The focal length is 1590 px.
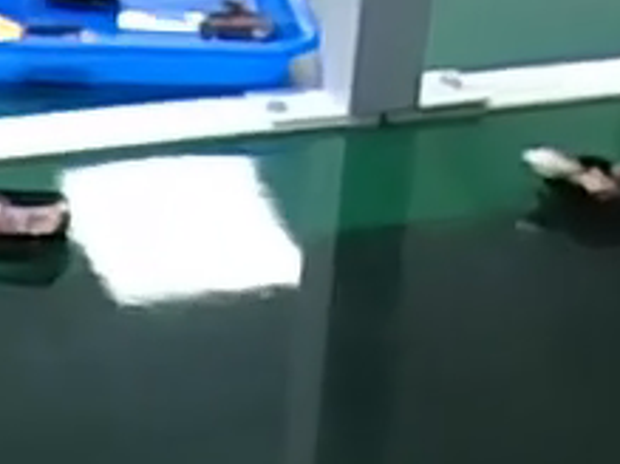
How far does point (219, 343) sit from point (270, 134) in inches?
9.23

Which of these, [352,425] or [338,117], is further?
[352,425]

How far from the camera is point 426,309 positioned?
2.747 ft

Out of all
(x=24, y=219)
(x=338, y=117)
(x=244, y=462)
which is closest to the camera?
(x=24, y=219)

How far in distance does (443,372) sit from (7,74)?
27.9 centimetres

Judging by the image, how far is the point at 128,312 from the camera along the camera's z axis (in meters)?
0.967

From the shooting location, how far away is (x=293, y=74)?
83.7 centimetres

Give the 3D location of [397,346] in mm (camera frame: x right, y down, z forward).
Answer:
(46, 60, 841)

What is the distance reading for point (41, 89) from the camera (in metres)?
0.782

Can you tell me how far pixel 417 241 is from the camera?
821mm

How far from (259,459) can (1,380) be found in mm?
174

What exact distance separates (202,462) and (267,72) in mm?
268

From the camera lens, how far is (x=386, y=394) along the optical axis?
85.1 cm

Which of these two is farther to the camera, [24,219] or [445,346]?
[445,346]

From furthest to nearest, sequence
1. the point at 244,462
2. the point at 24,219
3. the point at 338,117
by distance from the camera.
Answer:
1. the point at 244,462
2. the point at 338,117
3. the point at 24,219

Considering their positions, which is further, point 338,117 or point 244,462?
point 244,462

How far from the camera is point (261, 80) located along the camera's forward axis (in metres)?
0.815

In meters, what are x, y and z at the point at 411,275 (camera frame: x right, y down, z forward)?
(0.052, 0.023, 0.827)

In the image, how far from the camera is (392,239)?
81.8 centimetres

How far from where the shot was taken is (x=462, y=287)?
836mm

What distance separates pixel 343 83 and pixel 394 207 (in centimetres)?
7.3

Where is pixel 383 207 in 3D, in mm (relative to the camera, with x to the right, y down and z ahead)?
(37, -12, 809)

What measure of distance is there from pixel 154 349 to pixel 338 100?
25.5 cm
